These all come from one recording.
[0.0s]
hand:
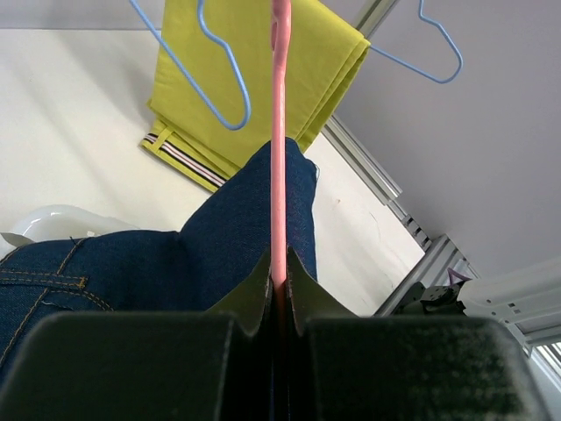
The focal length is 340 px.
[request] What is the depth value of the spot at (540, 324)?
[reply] 0.696 metres.
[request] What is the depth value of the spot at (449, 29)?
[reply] 0.653 metres.
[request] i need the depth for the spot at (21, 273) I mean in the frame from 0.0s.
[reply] 0.243 metres.
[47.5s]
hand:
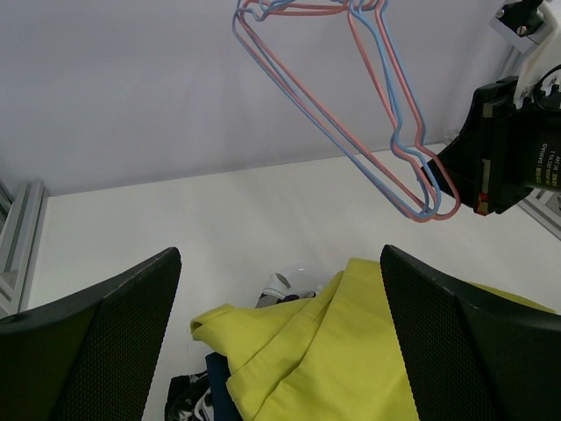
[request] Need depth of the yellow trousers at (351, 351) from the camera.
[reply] 0.296 metres.
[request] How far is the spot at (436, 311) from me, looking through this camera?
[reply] 0.097 metres.
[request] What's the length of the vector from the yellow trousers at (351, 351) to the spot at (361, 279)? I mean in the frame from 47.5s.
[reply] 0.106 metres.
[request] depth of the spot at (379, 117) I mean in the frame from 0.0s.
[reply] 0.807 metres.
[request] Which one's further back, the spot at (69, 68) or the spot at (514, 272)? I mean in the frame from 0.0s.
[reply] The spot at (69, 68).
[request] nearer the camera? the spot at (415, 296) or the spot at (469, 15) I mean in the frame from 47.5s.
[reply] The spot at (415, 296).
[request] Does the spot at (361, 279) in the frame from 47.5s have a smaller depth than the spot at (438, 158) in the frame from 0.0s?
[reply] Yep.
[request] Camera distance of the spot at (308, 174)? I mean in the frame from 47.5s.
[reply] 0.818 metres.
